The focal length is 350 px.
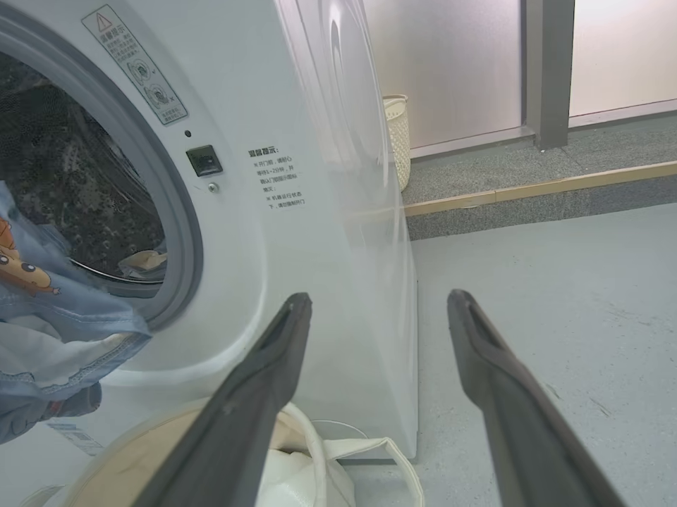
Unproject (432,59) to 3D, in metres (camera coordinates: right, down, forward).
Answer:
(0.295, -0.614, 1.060)

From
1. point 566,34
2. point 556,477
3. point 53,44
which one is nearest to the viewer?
point 556,477

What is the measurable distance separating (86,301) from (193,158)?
156 mm

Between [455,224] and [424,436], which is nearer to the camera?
[424,436]

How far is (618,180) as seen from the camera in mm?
812

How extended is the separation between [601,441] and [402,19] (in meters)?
1.143

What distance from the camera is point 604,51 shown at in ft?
3.056

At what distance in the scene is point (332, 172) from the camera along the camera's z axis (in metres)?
0.270

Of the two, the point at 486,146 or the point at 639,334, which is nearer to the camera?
the point at 639,334

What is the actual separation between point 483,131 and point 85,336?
1.203 meters

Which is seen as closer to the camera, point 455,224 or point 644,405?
point 644,405

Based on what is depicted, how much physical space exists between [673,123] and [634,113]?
0.115 meters

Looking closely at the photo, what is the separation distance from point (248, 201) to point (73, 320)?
0.603 ft

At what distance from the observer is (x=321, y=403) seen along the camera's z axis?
1.409 ft

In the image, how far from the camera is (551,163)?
0.937 metres

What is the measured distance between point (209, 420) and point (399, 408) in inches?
15.55

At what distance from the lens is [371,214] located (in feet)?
1.274

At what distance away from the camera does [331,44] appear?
0.308m

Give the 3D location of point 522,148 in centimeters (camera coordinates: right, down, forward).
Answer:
(59.8, -34.3, 107.1)

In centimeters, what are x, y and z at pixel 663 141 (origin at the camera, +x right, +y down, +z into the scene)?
(91.3, -31.7, 85.6)

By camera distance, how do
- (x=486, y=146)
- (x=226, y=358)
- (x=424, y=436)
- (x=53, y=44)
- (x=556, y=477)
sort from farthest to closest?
(x=486, y=146), (x=424, y=436), (x=226, y=358), (x=53, y=44), (x=556, y=477)

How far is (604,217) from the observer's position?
860 millimetres

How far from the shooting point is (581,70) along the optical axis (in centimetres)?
97.3
